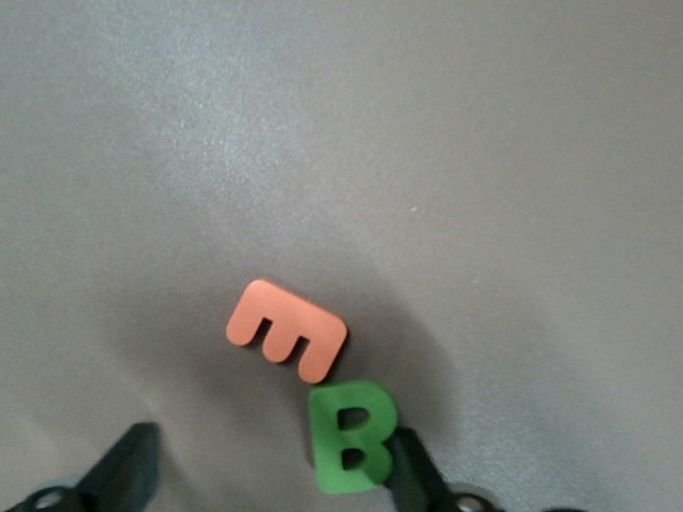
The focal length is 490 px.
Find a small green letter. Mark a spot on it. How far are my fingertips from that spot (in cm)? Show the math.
Where the fingertips would meet: pixel (274, 456), depth ≈ 16.4 cm
Small green letter: pixel (361, 439), depth ≈ 14.2 cm
Ahead = object depth − fingertip depth = 14.2 − 16.4 = -2.2 cm
Right of the fingertips ≈ 2.7 cm
Down from the fingertips ≈ -1.3 cm
Straight-line distance = √(ahead² + right² + down²) = √((-2.2)² + 2.7² + (-1.3)²) = 3.7 cm
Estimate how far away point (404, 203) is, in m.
0.15
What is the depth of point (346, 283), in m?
0.15
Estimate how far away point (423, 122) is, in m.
0.14
